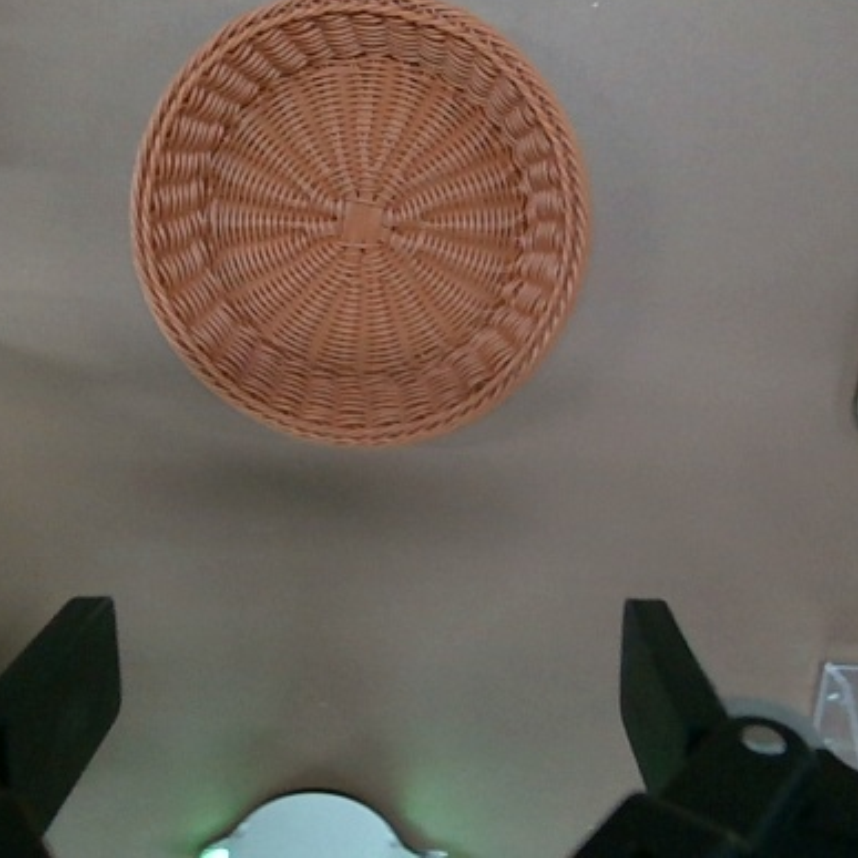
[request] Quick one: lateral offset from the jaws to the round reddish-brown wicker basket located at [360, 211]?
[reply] 40 mm to the left.
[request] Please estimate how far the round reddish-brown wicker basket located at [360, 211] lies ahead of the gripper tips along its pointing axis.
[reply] 442 mm.
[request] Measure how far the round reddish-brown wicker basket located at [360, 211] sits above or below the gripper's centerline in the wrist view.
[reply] 66 mm up.
